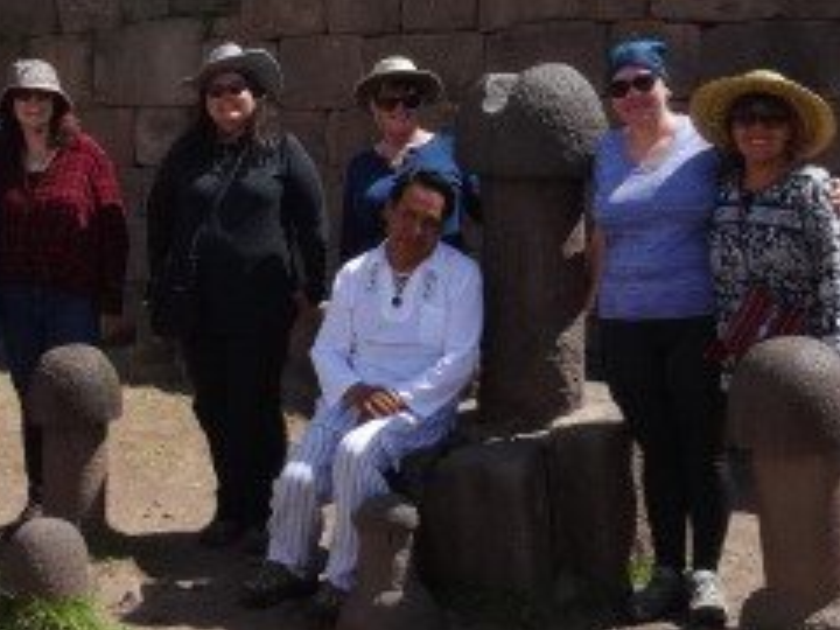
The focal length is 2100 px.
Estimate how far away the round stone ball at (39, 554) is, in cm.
689.8
